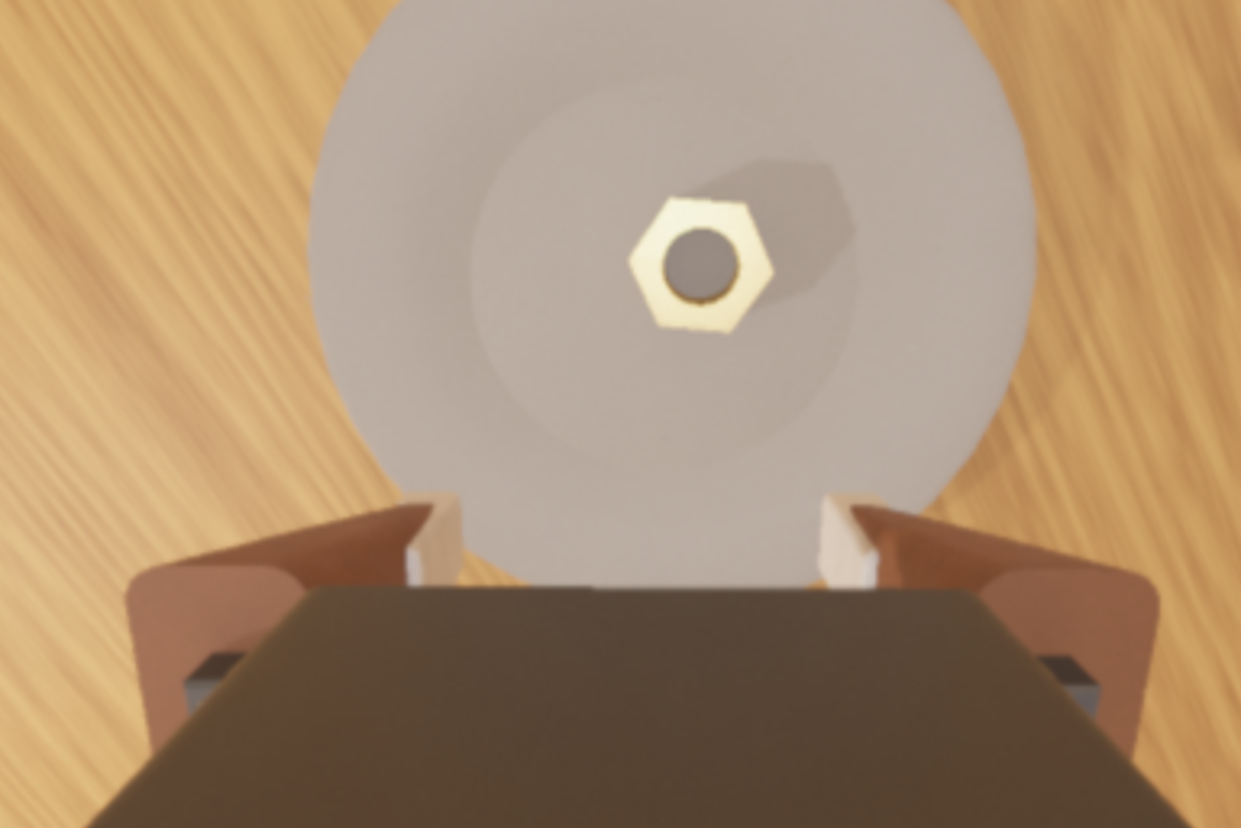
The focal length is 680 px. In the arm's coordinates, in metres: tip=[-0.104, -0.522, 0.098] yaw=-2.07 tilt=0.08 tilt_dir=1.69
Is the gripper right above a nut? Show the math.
Nut: at (731, 299)
Going straight down, the gripper lands at: (663, 374)
Gap right in the picture ~ 0.022 m
Gap up in the picture ~ 0.029 m
Picture right, in the arm's axes = (cos(yaw), sin(yaw)) = (cos(-2.07), sin(-2.07)) = (-0.479, -0.878)
Picture up, in the arm's axes = (-sin(yaw), cos(yaw)) = (0.878, -0.479)
Move = gap right * picture right + gap up * picture up = 0.022 * (-0.479, -0.878) + 0.029 * (0.878, -0.479) = (0.015, -0.033) m
Target = tip + move = (-0.104, -0.522) + (0.015, -0.033) = (-0.089, -0.555) m
Distance to move = sqrt(0.015**2 + (-0.033)**2) = 0.036 m
Lined up (within 0.02 m)? 0.036 >= 0.02, so no
